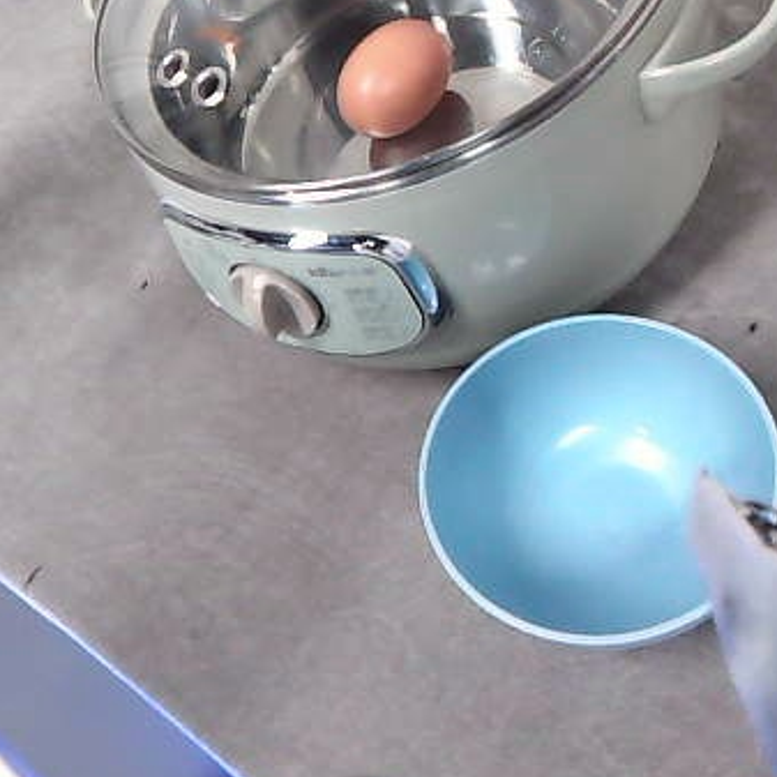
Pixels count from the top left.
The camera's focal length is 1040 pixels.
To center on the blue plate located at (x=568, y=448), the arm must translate right.
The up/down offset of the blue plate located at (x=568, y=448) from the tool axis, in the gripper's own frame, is 0.120 m down.
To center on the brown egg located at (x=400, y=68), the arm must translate right.
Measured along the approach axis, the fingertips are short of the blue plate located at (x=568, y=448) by 0.243 m.
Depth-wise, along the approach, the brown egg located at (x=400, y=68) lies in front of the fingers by 0.334 m.
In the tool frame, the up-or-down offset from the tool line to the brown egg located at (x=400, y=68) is 0.013 m up.
